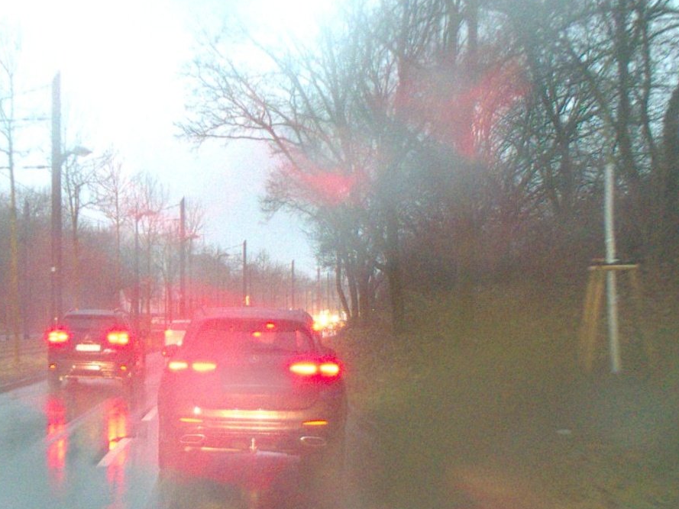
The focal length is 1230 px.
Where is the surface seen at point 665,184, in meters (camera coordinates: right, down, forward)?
(4.66, -0.95, 18.22)

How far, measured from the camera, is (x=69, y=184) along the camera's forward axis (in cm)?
4091

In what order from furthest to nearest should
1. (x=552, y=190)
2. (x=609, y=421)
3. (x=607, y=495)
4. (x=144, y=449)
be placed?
(x=552, y=190)
(x=609, y=421)
(x=144, y=449)
(x=607, y=495)

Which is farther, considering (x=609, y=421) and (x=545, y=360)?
(x=545, y=360)

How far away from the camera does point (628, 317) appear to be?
57.5 feet

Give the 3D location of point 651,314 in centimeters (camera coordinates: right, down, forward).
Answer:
(364, 68, 1479)

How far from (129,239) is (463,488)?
12.0 feet

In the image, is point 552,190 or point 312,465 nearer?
point 312,465

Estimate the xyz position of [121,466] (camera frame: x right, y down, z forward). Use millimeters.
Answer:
(-1963, 1815, 10912)

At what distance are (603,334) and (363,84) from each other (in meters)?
8.77

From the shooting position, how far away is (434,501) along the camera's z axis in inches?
435

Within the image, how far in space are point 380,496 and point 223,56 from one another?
26385 mm

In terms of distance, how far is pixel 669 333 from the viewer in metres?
15.6

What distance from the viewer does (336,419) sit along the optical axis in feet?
36.8

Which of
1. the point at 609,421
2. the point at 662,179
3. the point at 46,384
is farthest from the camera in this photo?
the point at 46,384

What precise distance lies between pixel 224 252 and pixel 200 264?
0.24m

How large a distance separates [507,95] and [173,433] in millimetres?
9470

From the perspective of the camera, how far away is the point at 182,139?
1460 inches

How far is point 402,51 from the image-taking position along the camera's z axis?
25546 mm

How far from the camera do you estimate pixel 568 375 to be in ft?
47.5

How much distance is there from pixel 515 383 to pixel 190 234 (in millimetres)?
7519

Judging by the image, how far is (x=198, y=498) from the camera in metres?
11.0

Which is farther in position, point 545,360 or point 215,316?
point 545,360
